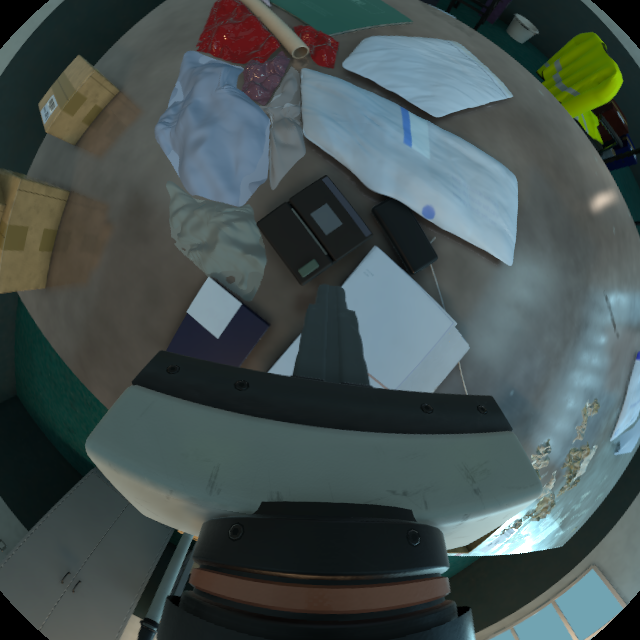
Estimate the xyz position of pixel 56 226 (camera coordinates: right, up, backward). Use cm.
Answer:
(-54.9, 19.5, -29.2)

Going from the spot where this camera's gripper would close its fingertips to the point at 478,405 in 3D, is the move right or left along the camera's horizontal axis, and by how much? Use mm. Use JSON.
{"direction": "right", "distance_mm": 50}

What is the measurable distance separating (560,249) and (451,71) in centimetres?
38.8

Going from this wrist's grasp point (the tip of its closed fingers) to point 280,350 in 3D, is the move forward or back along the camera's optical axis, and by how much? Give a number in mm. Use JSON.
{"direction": "forward", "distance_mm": 133}

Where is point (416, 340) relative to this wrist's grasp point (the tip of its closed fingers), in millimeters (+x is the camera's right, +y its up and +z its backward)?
(117, -44, -102)

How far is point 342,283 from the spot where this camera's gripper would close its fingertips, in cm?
12.6

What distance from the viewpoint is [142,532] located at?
1.14m

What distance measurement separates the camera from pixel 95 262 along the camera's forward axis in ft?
1.04

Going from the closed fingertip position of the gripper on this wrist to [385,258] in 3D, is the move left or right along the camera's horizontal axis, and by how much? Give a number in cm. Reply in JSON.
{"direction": "right", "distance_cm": 7.2}

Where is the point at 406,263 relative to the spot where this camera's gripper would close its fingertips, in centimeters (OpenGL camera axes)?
(10.4, 5.6, -10.2)

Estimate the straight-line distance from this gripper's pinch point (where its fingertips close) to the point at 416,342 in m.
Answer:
0.16

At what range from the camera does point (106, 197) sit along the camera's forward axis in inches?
11.75

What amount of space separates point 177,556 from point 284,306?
0.94 m

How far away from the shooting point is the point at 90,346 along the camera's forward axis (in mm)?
339

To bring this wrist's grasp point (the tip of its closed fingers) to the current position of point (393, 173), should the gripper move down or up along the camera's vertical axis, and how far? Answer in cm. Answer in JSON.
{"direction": "up", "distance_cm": 16.6}

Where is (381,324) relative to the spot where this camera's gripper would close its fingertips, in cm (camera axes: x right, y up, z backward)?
(6.8, -2.3, -9.9)

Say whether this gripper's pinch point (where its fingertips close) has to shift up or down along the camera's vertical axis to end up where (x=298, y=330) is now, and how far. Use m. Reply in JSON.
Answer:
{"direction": "down", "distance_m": 0.031}

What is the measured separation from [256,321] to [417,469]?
0.29m

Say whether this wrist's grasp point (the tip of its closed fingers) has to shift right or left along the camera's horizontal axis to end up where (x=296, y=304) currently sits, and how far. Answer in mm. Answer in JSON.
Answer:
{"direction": "left", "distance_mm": 39}

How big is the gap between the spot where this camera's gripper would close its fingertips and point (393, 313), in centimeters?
12.8
